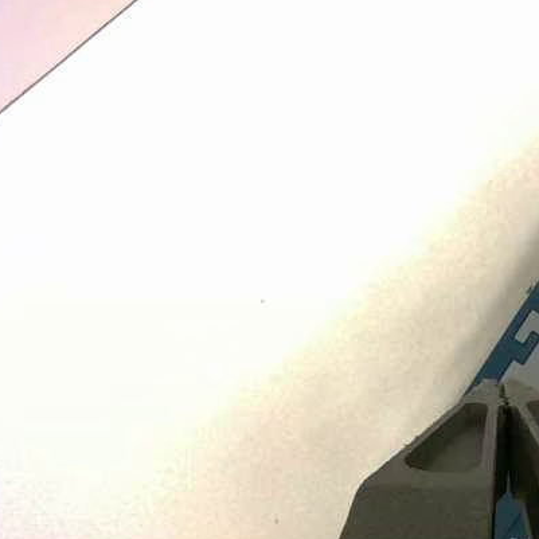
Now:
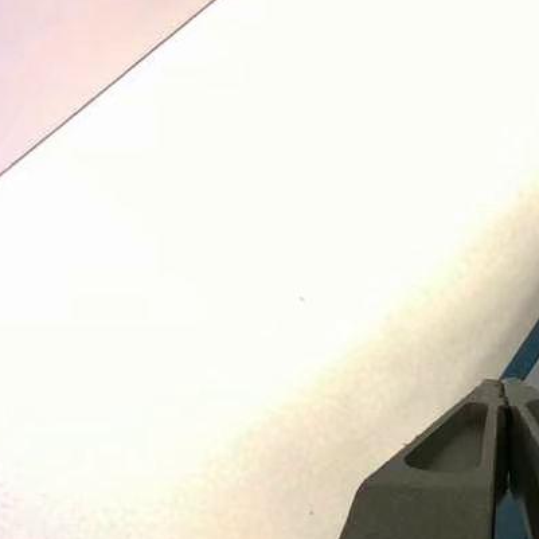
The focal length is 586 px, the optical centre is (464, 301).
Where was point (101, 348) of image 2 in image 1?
[47, 353]
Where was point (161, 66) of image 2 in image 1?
[104, 49]
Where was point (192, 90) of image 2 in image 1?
[139, 76]
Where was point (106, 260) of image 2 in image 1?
[50, 259]
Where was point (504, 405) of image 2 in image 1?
on the gripper
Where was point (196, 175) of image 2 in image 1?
[145, 168]
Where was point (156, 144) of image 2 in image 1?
[101, 134]
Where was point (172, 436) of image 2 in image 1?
[126, 444]
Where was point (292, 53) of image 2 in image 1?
[246, 37]
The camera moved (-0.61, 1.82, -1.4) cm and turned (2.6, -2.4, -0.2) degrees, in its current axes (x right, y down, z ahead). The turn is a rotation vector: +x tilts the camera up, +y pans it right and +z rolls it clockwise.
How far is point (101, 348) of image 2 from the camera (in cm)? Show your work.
Same point in image 1: (47, 353)
Lens distortion: too large to triangulate
Depth by eye ≈ 41.6 cm
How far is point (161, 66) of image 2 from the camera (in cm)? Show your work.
Same point in image 1: (104, 49)
Lens distortion: small
With the camera's turn undone = (104, 49) rotated by (-2.6, 2.4, 0.2) degrees = (144, 84)
Disparity in y = 84 − 66 = 18 px
Pixels from centre = 84 − 301 = -217 px
Depth = (focal length × move down − pixels from centre × move ahead) / disparity = (586 × 1.82 − (-217) × (-1.4)) / 18 = (1066.52 − 303.8) / 18 = 762.72 / 18 = 42.4 cm
